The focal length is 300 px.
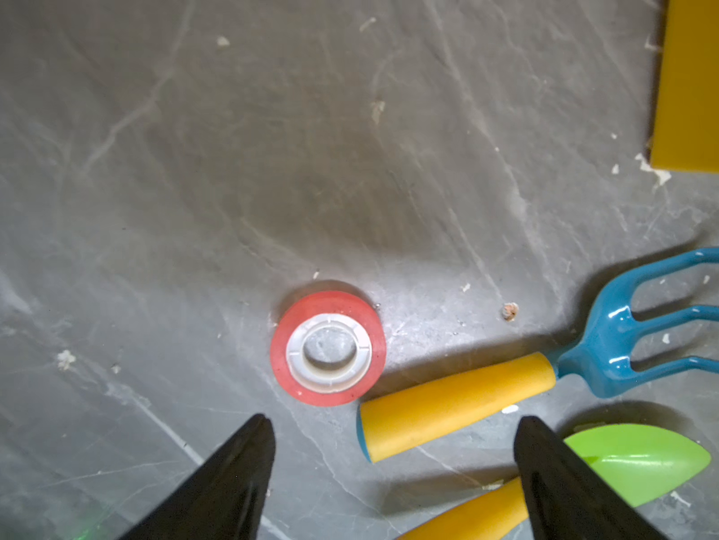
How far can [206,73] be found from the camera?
4.71 inches

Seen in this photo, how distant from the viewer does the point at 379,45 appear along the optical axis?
11.8 centimetres

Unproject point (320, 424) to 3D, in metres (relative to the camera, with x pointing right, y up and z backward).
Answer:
(-0.020, -0.077, -0.167)

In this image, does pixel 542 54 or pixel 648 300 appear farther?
pixel 648 300

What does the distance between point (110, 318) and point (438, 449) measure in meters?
0.18

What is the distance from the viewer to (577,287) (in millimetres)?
152

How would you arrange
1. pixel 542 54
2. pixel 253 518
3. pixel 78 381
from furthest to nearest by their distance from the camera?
pixel 78 381 → pixel 542 54 → pixel 253 518

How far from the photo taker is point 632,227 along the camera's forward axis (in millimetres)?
143

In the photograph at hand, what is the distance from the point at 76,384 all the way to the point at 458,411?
0.18 meters

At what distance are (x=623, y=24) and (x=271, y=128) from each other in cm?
15.7

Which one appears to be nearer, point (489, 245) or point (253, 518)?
point (253, 518)

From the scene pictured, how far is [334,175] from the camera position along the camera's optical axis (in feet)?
0.43

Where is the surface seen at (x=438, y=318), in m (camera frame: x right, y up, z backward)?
(0.042, -0.023, -0.153)

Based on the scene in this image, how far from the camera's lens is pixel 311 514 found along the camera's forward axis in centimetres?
18.4

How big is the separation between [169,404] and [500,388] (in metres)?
0.16

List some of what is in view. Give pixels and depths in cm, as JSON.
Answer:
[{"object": "grey desk", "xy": [189, 186], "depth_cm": 13.1}]

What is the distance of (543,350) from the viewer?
0.529 ft

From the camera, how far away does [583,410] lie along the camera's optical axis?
0.17 metres
